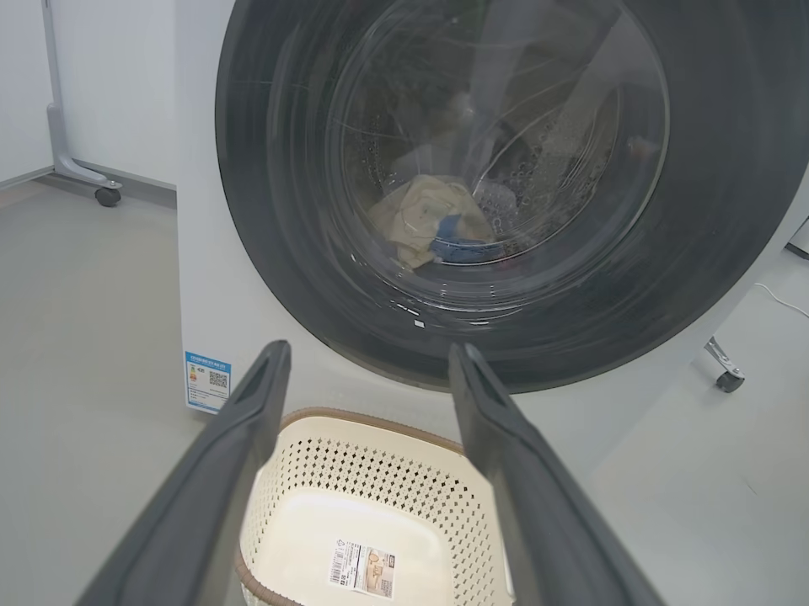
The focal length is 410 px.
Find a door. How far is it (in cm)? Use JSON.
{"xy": [714, 211], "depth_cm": 32.7}
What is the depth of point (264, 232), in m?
0.399
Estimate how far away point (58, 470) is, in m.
0.512
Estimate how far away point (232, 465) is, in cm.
7.0
